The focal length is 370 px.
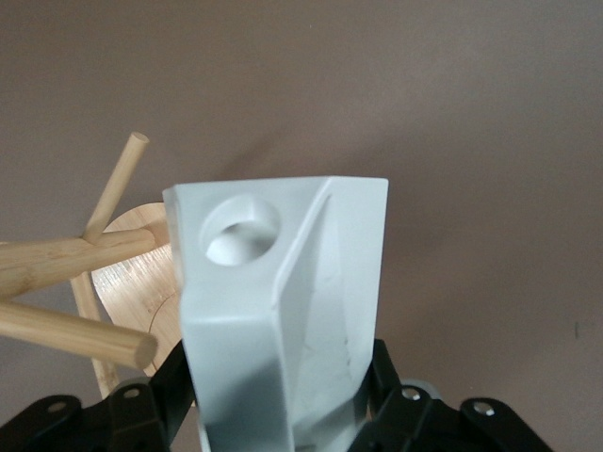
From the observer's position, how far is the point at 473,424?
0.097 meters

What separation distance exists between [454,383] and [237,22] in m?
0.453

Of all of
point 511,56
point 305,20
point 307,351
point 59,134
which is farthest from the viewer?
point 511,56

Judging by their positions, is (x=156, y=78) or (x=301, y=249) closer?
(x=301, y=249)

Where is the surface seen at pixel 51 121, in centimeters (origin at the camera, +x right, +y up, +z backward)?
(-24.4, 10.5, -34.8)

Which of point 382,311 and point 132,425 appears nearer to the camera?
point 132,425

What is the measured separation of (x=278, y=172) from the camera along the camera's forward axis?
0.378 meters

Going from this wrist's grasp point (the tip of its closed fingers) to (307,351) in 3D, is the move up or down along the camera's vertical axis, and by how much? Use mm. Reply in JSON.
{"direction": "up", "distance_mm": 22}

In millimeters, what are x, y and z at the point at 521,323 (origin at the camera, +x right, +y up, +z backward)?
(250, -108, -417)

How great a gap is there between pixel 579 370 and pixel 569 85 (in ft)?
1.095

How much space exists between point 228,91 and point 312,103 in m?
0.086

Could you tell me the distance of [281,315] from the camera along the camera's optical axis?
93 millimetres

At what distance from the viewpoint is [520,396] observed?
1.376 feet

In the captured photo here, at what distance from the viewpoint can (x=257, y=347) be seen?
9.3cm

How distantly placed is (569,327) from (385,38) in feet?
1.286

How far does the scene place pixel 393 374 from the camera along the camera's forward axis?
12.7 cm

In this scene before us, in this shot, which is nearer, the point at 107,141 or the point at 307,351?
the point at 307,351

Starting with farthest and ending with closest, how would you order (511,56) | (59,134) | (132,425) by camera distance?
(511,56)
(59,134)
(132,425)

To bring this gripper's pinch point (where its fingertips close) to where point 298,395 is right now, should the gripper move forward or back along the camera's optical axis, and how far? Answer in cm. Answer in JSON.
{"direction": "back", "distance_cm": 4.1}

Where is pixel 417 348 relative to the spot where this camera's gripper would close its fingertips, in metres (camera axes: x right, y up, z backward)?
(0.135, -0.069, -0.237)

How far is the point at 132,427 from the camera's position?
0.092 meters

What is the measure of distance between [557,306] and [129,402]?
470mm

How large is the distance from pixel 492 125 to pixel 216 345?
0.416m

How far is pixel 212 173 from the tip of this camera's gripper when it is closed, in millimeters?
251

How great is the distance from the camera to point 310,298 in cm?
11.8

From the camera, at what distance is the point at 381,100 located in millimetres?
389

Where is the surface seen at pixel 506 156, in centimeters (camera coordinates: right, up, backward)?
(22.8, 8.3, -40.9)
